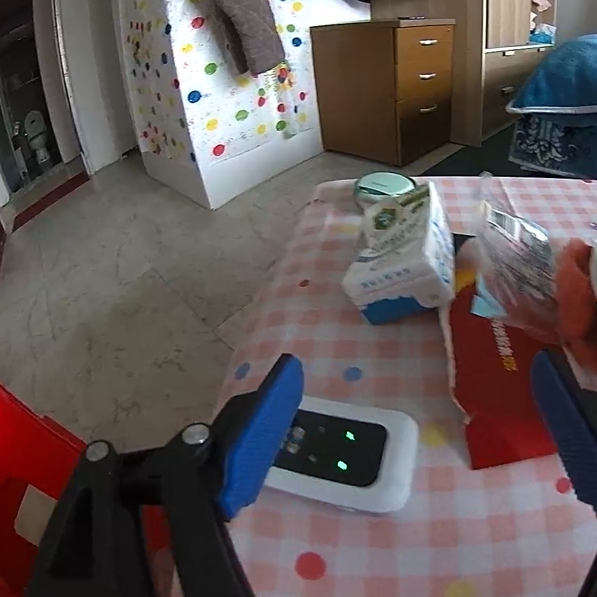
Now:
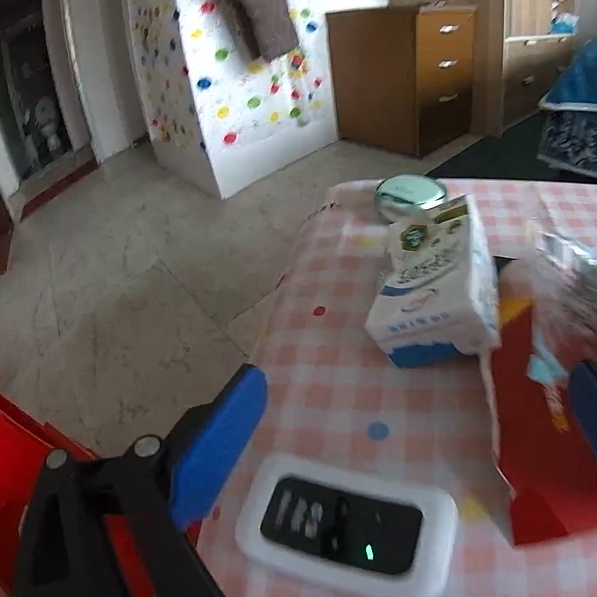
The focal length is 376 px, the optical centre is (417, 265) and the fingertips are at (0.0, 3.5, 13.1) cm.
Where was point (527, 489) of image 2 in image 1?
[481, 417]
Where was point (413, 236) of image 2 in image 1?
[384, 218]
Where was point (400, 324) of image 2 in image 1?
[370, 280]
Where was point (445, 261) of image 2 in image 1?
[409, 233]
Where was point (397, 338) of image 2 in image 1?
[368, 294]
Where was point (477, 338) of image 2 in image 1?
[435, 292]
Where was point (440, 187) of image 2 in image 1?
[411, 181]
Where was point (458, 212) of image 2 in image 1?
[421, 195]
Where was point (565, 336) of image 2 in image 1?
[514, 295]
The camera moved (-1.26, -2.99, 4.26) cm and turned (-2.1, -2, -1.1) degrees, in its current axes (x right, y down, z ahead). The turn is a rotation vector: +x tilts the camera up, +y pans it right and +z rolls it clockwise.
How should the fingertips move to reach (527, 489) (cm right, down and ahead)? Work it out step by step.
Match in image 1: (481, 417)
Lens distortion: too large to triangulate
Depth ≈ 14.9 cm
Right of the camera ≈ 5.2 cm
Down from the camera ≈ 10.6 cm
From the fingertips = (right, down, depth) − fingertips = (5.2, 10.6, 14.9) − (0.0, 3.5, 13.1) = (5.2, 7.1, 1.8) cm
Would the fingertips close on that exact spot? no
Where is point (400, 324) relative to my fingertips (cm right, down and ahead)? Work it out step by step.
Match in image 1: (370, 280)
Lens distortion: small
With the camera's turn undone = (370, 280) rotated by (2.1, 2, 1.1) degrees = (383, 265)
Disparity in y = 265 − 324 = -59 px
Pixels from centre = 265 − 265 = 0 px
Depth = (focal length × move down − pixels from centre × move ahead) ÷ disparity = (376 × (-2.99) − 0 × 4.26) ÷ (-59) = (-1124.24 − 0) ÷ (-59) = -1124.24 ÷ (-59) = 19.1 cm
Right of the camera = (x − centre x) × depth ÷ focal length = (400 − 417) × 19.1 ÷ 376 = -0.9 cm
Down from the camera = (y − centre y) × depth ÷ focal length = (324 − 265) × 19.1 ÷ 376 = 3.0 cm
From the fingertips = (right, down, depth) − fingertips = (-0.9, 3.0, 19.1) − (0.0, 3.5, 13.1) = (-0.9, -0.5, 6.0) cm
Would the fingertips close on that exact spot? no
